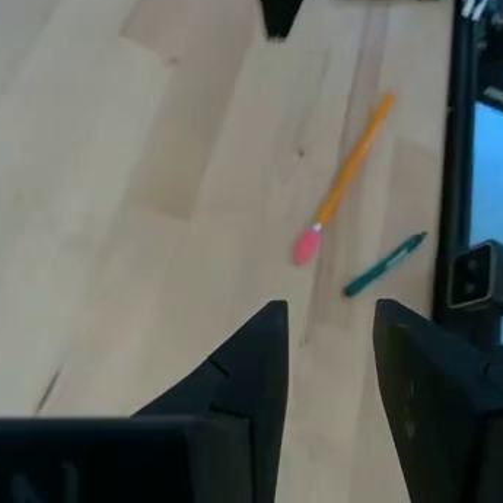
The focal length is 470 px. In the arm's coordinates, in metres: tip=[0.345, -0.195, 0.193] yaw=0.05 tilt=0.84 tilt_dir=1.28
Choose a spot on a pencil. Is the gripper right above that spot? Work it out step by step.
Pencil: at (343, 182)
Going straight down, the gripper lands at: (186, 410)
Error right in the picture ~ 0.104 m
Error up in the picture ~ 0.170 m
Picture right, in the arm's axes = (cos(yaw), sin(yaw)) = (cos(0.05), sin(0.05)) = (0.999, 0.050)
Picture up, in the arm's axes = (-sin(yaw), cos(yaw)) = (-0.050, 0.999)
Move = error right * picture right + error up * picture up = 0.104 * (0.999, 0.050) + 0.170 * (-0.050, 0.999) = (0.095, 0.175) m
Goal = tip + move = (0.345, -0.195) + (0.095, 0.175) = (0.440, -0.020) m
Length of the move = sqrt(0.095**2 + 0.175**2) = 0.199 m
Lined up (within 0.02 m)? 0.199 >= 0.02, so no
